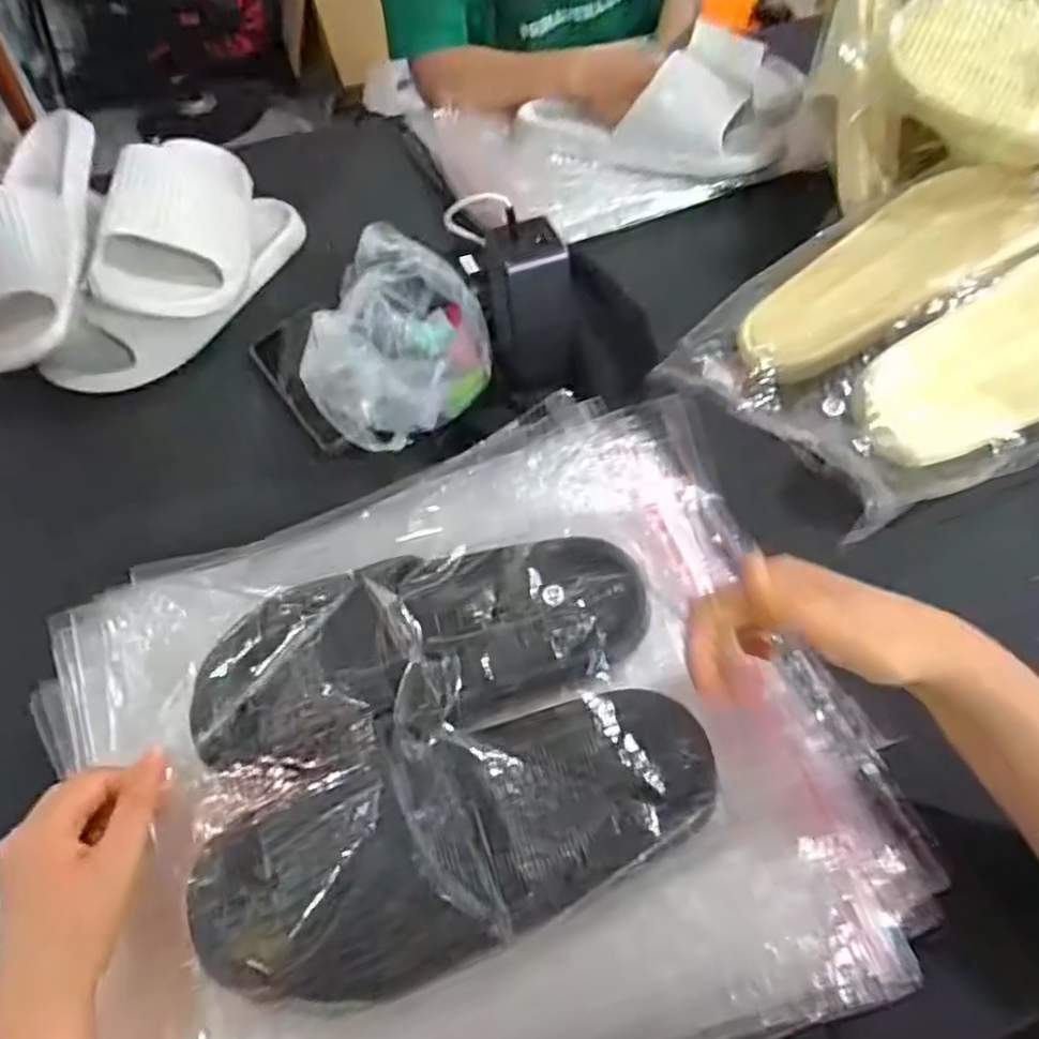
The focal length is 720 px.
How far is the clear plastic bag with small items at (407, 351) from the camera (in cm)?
56.0
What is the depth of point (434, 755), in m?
0.331
